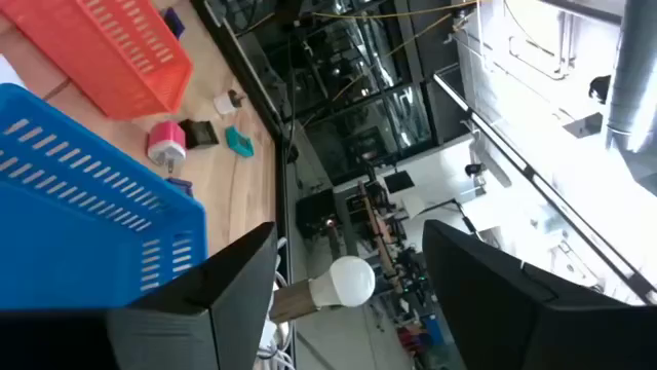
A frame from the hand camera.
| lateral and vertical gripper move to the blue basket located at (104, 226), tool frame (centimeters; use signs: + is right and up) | -17.2, -6.0 |
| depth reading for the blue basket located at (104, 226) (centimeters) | 24.1 |
